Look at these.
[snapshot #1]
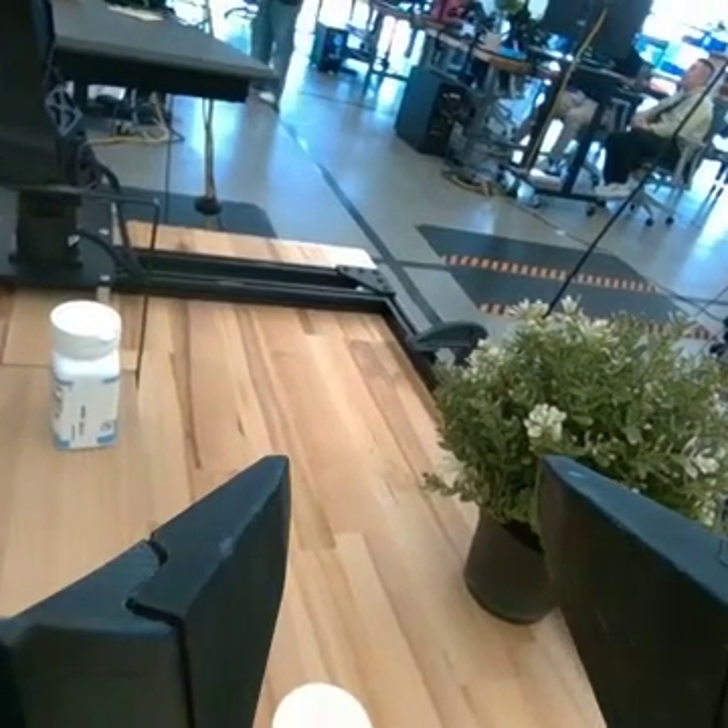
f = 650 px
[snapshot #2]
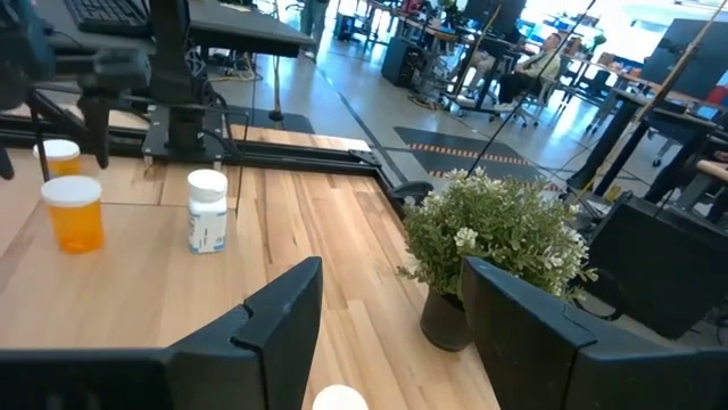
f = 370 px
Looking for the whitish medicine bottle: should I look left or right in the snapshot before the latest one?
left
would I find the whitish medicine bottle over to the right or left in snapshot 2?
left
